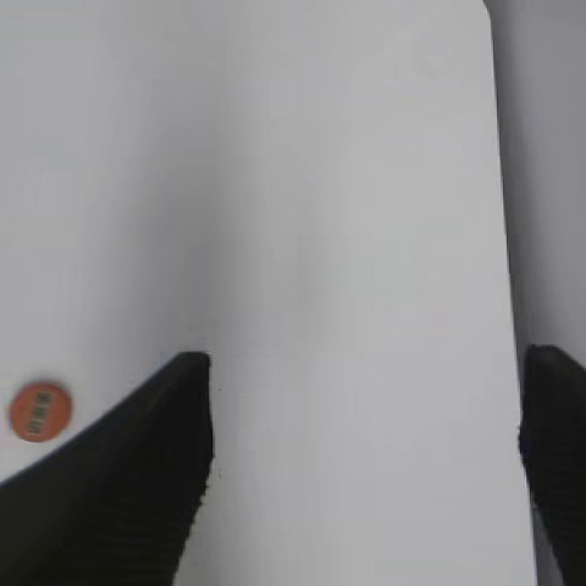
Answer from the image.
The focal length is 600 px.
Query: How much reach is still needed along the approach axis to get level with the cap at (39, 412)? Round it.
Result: Approx. 15 cm
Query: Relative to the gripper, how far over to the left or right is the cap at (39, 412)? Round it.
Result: Left by 16 cm
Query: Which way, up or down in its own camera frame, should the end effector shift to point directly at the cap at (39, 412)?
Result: Down
